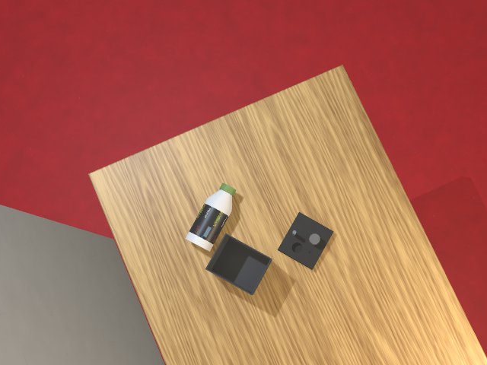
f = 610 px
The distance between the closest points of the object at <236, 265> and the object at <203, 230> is 1.5 cm.
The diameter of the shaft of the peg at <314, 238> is 2.0 cm.
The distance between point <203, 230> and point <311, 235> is 20.2 cm.
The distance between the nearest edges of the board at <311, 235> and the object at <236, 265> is 2.3 cm.
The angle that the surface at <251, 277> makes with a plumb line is 90°.
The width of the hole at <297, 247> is 2.0 cm.
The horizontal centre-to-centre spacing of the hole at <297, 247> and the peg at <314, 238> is 3.6 cm.
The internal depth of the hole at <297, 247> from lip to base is 1.1 cm.
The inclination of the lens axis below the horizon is 80°.
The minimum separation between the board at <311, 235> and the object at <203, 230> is 11.2 cm.
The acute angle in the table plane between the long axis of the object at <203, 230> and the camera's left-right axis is 62°.
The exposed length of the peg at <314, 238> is 2.2 cm.
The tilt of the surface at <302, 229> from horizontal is 0°.
